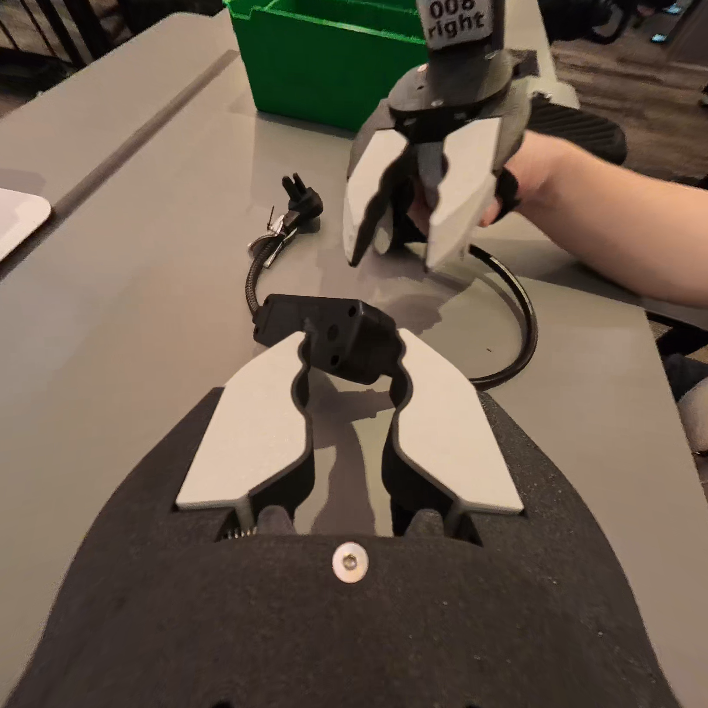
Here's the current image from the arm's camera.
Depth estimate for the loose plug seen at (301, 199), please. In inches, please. 11.5 in.
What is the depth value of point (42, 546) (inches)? 6.8 in.
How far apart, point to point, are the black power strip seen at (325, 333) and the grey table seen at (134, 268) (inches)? 9.3 in.
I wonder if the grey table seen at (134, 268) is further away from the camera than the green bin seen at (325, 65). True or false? False.
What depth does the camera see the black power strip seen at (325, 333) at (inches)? 5.7 in.
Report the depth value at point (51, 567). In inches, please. 6.6 in.
